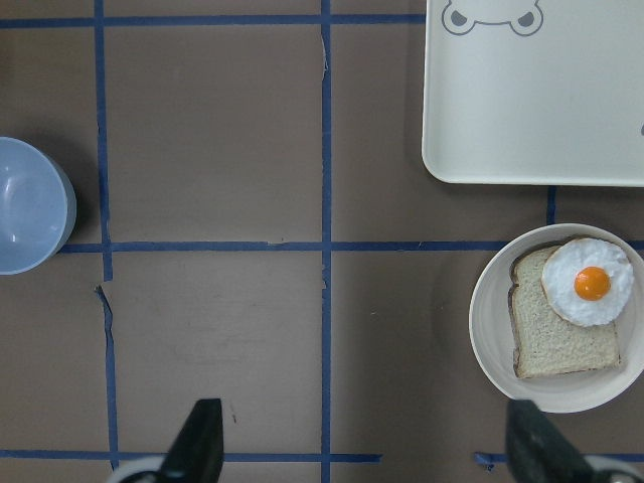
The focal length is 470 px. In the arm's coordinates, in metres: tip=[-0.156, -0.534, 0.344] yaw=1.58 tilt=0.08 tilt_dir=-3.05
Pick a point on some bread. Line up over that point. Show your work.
Bread: pixel (553, 346)
Going straight down, the gripper lands at: (341, 286)
Offset right in the image ≈ 0.221 m
Offset up in the image ≈ -0.065 m
Image right, in the arm's axes = (cos(yaw), sin(yaw)) = (cos(1.58), sin(1.58)) = (-0.009, 1.000)
Image up, in the arm's axes = (-sin(yaw), cos(yaw)) = (-1.000, -0.009)
Move = offset right × image right + offset up × image up = 0.221 × (-0.009, 1.000) + (-0.065) × (-1.000, -0.009) = (0.063, 0.222) m
Goal = tip + move = (-0.156, -0.534) + (0.063, 0.222) = (-0.093, -0.312) m
Length of the move = √(0.063² + 0.222²) = 0.231 m
Already lined up (within 0.02 m)? 0.231 ≥ 0.02, so no
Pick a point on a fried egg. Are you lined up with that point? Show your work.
Fried egg: pixel (587, 277)
Going straight down, the gripper lands at: (341, 286)
Offset right in the image ≈ 0.249 m
Offset up in the image ≈ 0.009 m
Image right, in the arm's axes = (cos(yaw), sin(yaw)) = (cos(1.58), sin(1.58)) = (-0.009, 1.000)
Image up, in the arm's axes = (-sin(yaw), cos(yaw)) = (-1.000, -0.009)
Move = offset right × image right + offset up × image up = 0.249 × (-0.009, 1.000) + 0.009 × (-1.000, -0.009) = (-0.011, 0.249) m
Goal = tip + move = (-0.156, -0.534) + (-0.011, 0.249) = (-0.167, -0.285) m
Length of the move = √((-0.011)² + 0.249²) = 0.249 m
Lined up (within 0.02 m)? 0.249 ≥ 0.02, so no
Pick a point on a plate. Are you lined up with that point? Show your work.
Plate: pixel (578, 391)
Going straight down, the gripper lands at: (341, 286)
Offset right in the image ≈ 0.249 m
Offset up in the image ≈ -0.116 m
Image right, in the arm's axes = (cos(yaw), sin(yaw)) = (cos(1.58), sin(1.58)) = (-0.009, 1.000)
Image up, in the arm's axes = (-sin(yaw), cos(yaw)) = (-1.000, -0.009)
Move = offset right × image right + offset up × image up = 0.249 × (-0.009, 1.000) + (-0.116) × (-1.000, -0.009) = (0.114, 0.250) m
Goal = tip + move = (-0.156, -0.534) + (0.114, 0.250) = (-0.042, -0.284) m
Length of the move = √(0.114² + 0.250²) = 0.275 m
Lined up (within 0.02 m)? 0.275 ≥ 0.02, so no
